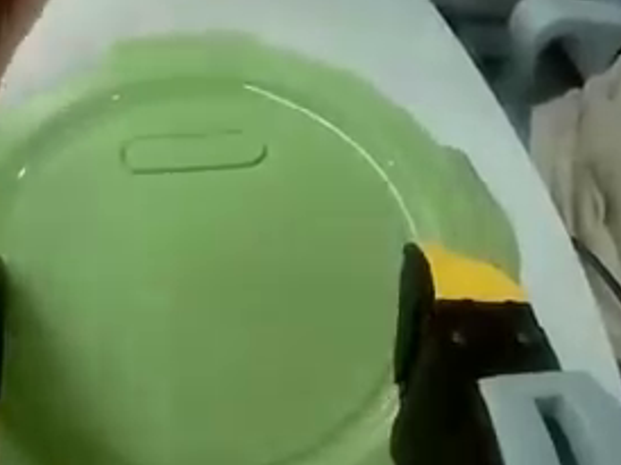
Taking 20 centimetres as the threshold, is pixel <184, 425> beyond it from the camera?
No
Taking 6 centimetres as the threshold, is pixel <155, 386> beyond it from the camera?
Yes
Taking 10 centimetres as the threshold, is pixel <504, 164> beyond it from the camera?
Yes
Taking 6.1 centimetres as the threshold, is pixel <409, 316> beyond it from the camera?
Yes
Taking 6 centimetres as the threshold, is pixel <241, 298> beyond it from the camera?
Yes
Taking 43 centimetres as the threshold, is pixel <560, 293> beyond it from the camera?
No
